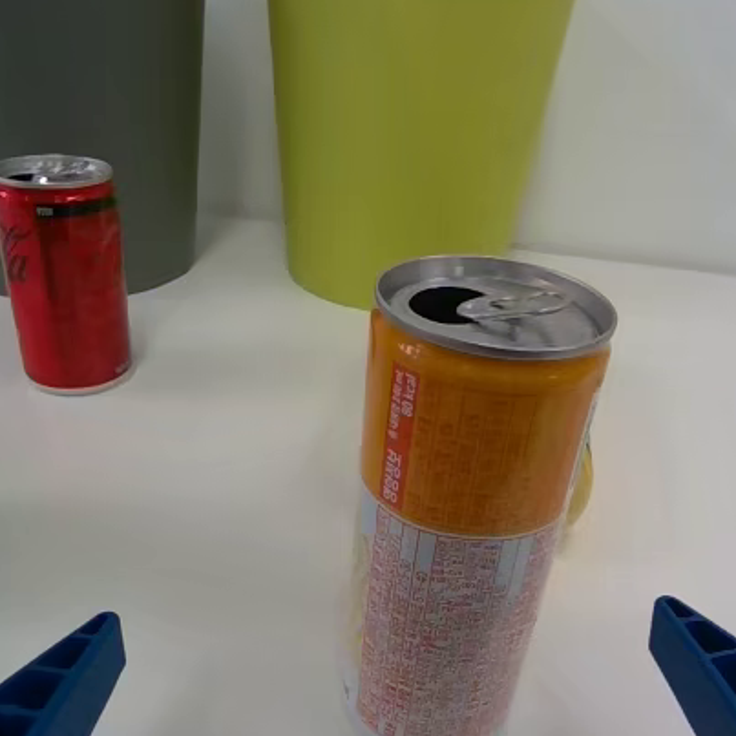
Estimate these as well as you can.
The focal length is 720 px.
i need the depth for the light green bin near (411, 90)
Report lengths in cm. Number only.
39.5
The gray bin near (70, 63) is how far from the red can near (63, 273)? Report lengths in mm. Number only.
133
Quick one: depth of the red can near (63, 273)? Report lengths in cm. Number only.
32.2
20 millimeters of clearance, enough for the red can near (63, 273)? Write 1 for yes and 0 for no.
0
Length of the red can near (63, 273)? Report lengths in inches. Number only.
4.4
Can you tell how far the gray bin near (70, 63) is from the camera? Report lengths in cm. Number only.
37.3
